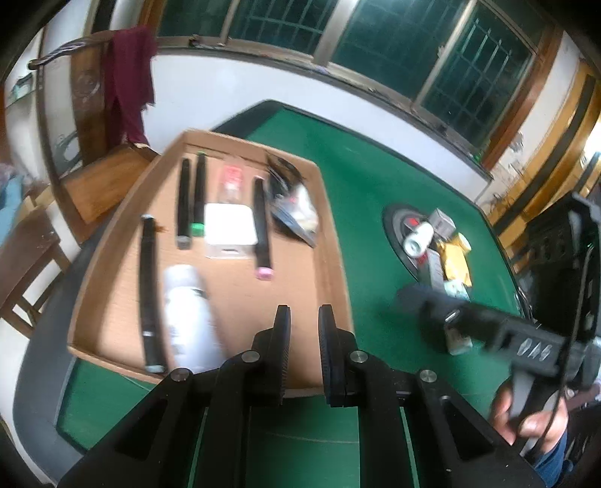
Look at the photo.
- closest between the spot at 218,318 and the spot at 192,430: the spot at 192,430
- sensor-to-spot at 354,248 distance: 274 millimetres
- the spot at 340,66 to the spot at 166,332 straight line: 1399 millimetres
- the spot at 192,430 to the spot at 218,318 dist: 116 millimetres
